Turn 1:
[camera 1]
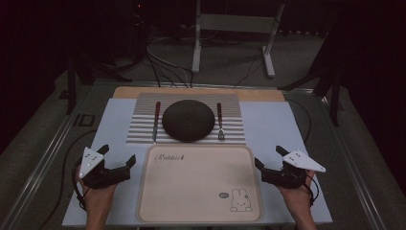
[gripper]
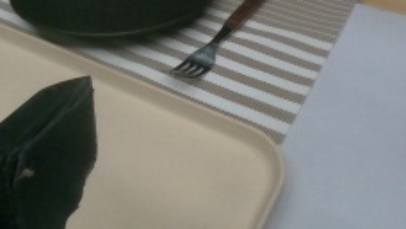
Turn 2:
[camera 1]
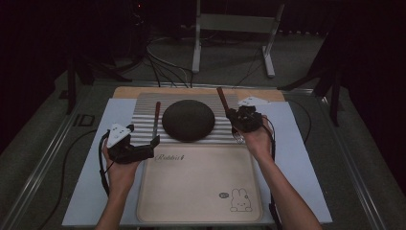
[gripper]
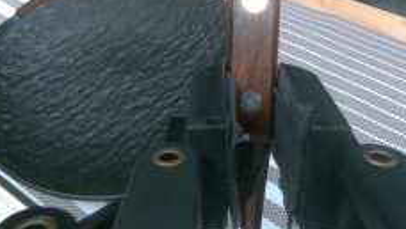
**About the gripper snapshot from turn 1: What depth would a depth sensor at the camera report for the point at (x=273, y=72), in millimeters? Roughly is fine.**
321

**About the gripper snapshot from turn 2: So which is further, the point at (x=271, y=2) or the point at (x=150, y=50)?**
point at (x=150, y=50)

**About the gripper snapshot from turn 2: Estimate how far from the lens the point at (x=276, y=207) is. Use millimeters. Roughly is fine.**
241

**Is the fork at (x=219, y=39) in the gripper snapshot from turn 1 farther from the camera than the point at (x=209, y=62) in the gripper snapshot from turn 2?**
yep

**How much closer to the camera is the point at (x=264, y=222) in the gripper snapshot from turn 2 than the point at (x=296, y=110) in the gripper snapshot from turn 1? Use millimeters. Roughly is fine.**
53

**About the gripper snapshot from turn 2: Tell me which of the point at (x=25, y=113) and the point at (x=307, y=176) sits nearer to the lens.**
point at (x=307, y=176)

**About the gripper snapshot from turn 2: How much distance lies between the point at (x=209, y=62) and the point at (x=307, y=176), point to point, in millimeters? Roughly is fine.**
225

